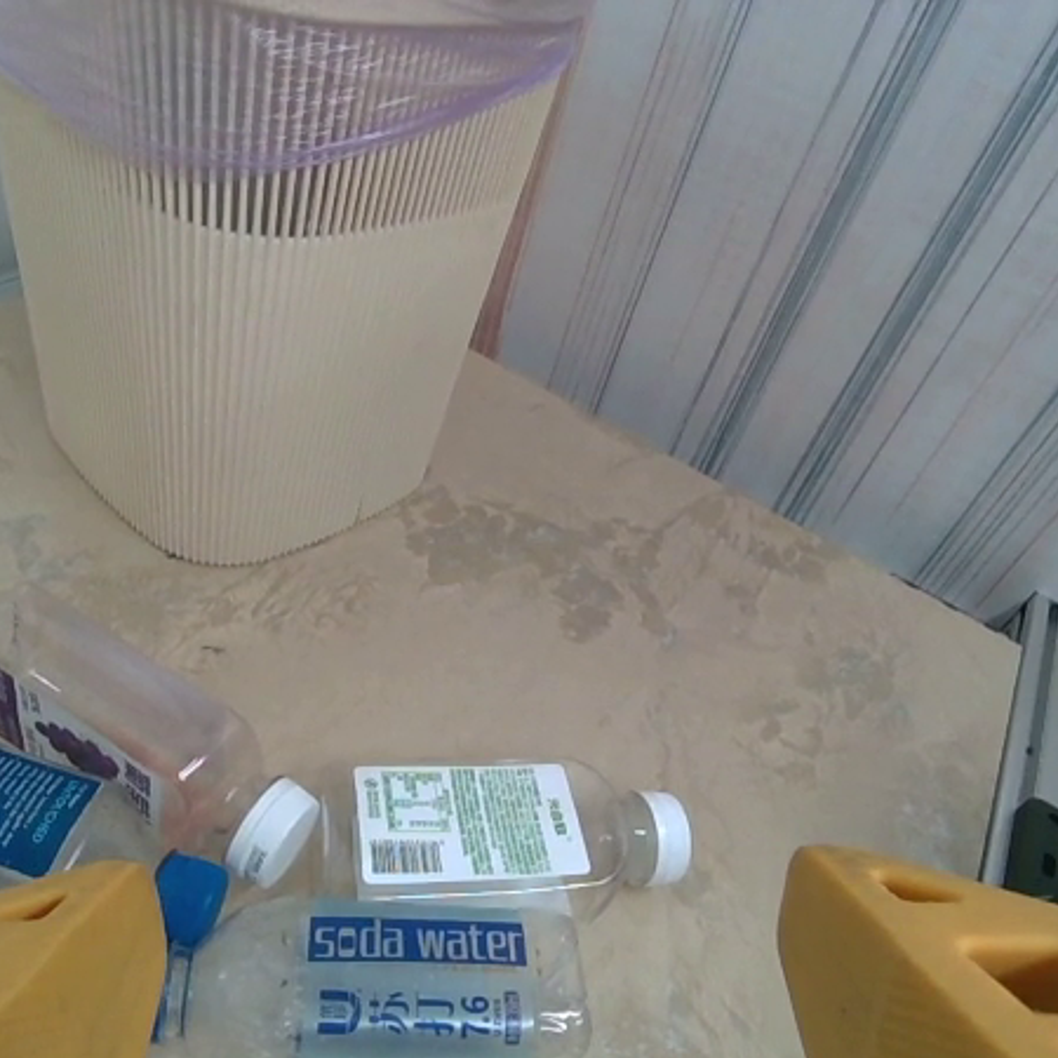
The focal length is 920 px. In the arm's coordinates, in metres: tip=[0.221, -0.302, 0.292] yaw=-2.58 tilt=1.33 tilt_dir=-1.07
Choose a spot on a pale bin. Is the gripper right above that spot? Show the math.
Pale bin: pixel (266, 283)
Spot straight below the gripper: below the image
Error right in the image ~ -0.064 m
Error up in the image ~ 0.312 m
Image right, in the arm's axes = (cos(yaw), sin(yaw)) = (cos(-2.58), sin(-2.58)) = (-0.846, -0.533)
Image up, in the arm's axes = (-sin(yaw), cos(yaw)) = (0.533, -0.846)
Move = error right * image right + error up * image up = -0.064 * (-0.846, -0.533) + 0.312 * (0.533, -0.846) = (0.220, -0.230) m
New position = tip + move = (0.221, -0.302) + (0.220, -0.230) = (0.441, -0.532) m
Distance to move = sqrt(0.220**2 + (-0.230)**2) = 0.318 m
Lined up (within 0.02 m)? 0.318 >= 0.02, so no
